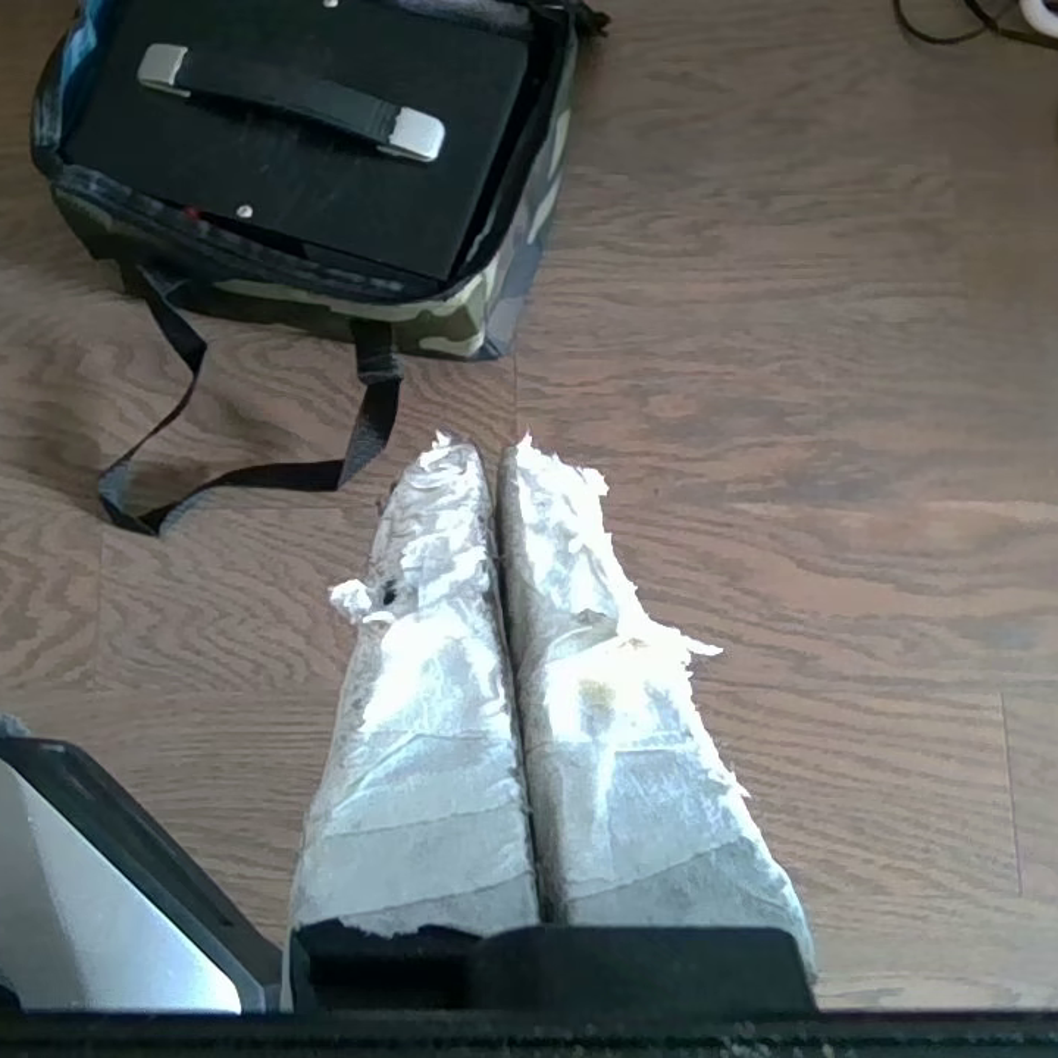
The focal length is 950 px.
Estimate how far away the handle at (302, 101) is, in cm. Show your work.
Actual size ≈ 19.1 cm
Edge pixels: (142, 57), (442, 140)
Apparent size = sqrt((442 - 142)^2 + (140 - 57)^2) = 311 px
Depth = focal length * actual size / apparent size = 950 * 19.1 / 311 = 58.3 cm
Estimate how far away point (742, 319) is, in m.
0.675
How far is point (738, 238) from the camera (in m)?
0.685
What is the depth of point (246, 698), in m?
0.658
